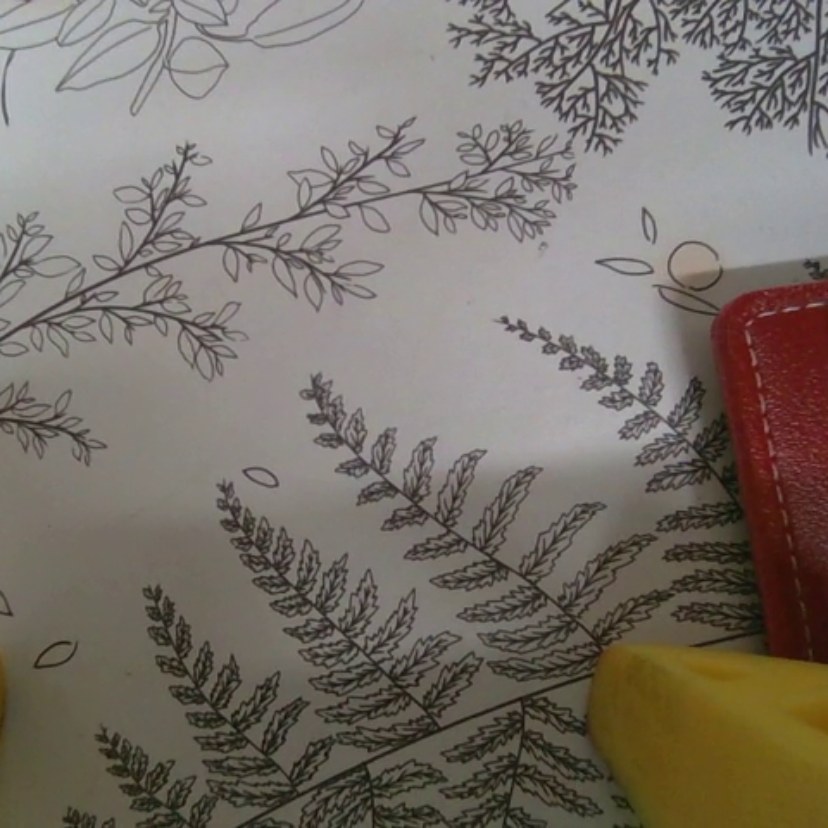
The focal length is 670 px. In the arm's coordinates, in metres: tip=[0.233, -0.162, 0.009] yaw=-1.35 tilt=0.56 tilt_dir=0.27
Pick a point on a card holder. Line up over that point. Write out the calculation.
Card holder: pixel (789, 483)
Going straight down, the gripper lands at: (341, 661)
Offset right in the picture ≈ 0.056 m
Offset up in the picture ≈ 0.023 m
Picture right, in the arm's axes = (cos(yaw), sin(yaw)) = (cos(-1.35), sin(-1.35)) = (0.219, -0.976)
Picture up, in the arm's axes = (-sin(yaw), cos(yaw)) = (0.976, 0.219)
Move = offset right · picture right + offset up · picture up = 0.056 · (0.219, -0.976) + 0.023 · (0.976, 0.219) = (0.035, -0.050) m
Goal = tip + move = (0.233, -0.162) + (0.035, -0.050) = (0.268, -0.212) m
Length of the move = √(0.035² + (-0.050)²) = 0.061 m
Lined up before moving (within 0.02 m)? 0.061 ≥ 0.02, so no
